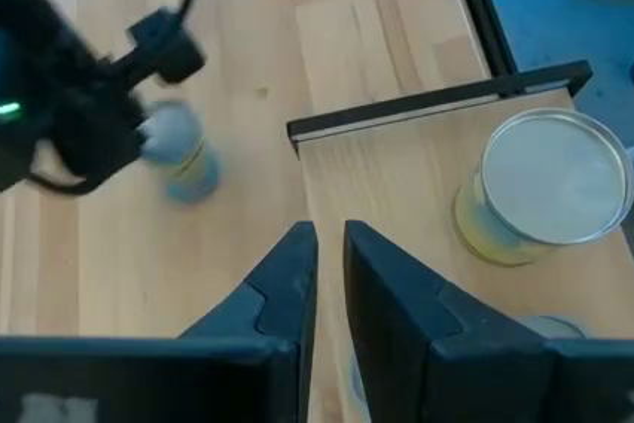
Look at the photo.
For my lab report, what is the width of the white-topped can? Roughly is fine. ~0.07 m
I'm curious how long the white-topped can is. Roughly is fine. ~0.10 m
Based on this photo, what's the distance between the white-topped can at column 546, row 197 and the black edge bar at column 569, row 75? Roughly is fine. ~0.13 m
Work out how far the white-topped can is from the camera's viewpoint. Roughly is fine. ~0.23 m
